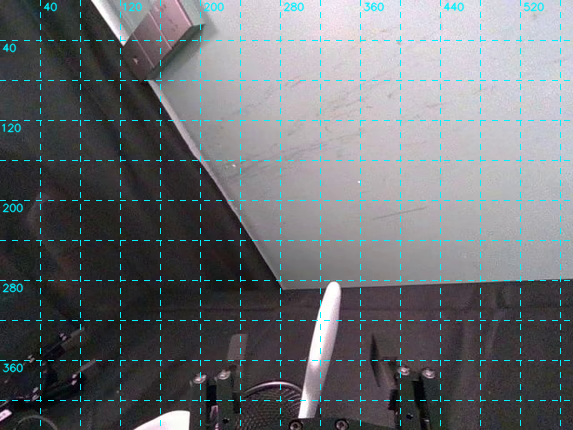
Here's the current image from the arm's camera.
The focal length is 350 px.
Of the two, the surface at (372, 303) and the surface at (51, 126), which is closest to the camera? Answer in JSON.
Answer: {"result": "surface at (372, 303)"}
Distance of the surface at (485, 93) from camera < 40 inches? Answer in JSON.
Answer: {"result": true}
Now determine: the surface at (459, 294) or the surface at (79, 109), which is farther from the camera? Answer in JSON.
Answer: {"result": "surface at (79, 109)"}
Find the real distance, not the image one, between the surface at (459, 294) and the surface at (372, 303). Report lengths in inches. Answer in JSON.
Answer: {"result_in": 3.9}
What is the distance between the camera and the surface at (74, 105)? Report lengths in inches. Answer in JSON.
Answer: {"result_in": 32.6}
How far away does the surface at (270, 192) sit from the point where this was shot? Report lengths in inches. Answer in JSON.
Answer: {"result_in": 35.8}
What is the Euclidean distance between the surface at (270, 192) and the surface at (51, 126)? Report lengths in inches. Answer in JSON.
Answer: {"result_in": 21.0}
